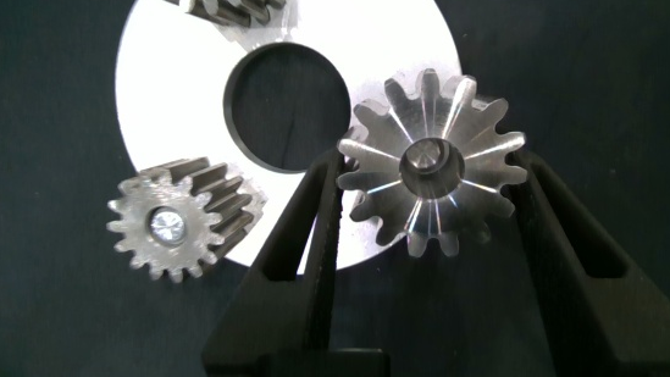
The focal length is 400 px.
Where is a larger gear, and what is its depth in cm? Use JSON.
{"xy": [454, 176], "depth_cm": 10.0}
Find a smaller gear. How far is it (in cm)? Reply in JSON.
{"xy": [183, 223], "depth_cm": 13.6}
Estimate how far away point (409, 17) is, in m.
0.144
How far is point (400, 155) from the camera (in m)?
0.098
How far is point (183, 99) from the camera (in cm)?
15.3
